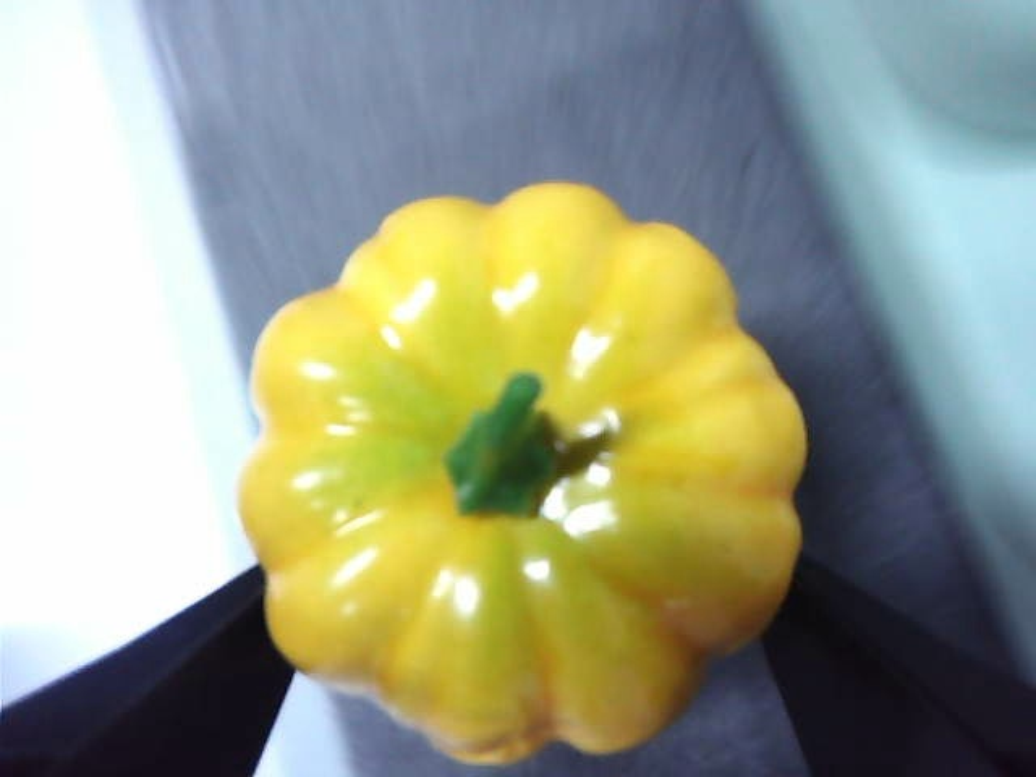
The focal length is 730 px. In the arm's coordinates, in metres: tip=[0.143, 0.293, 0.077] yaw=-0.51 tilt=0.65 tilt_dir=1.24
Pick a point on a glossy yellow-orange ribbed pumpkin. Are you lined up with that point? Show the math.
Glossy yellow-orange ribbed pumpkin: pixel (522, 470)
Spot straight below the gripper: (536, 561)
Offset right in the image: about 0.002 m
Offset up in the image: about 0.009 m
Image right, in the arm's axes = (cos(yaw), sin(yaw)) = (cos(-0.51), sin(-0.51)) = (0.873, -0.488)
Image up, in the arm's axes = (-sin(yaw), cos(yaw)) = (0.488, 0.873)
Move = offset right * image right + offset up * image up = 0.002 * (0.873, -0.488) + 0.009 * (0.488, 0.873) = (0.006, 0.007) m
Goal = tip + move = (0.143, 0.293) + (0.006, 0.007) = (0.149, 0.300) m
Distance to move = sqrt(0.006^2 + 0.007^2) = 0.009 m
Lined up (within 0.02 m)? 0.009 < 0.02, so yes
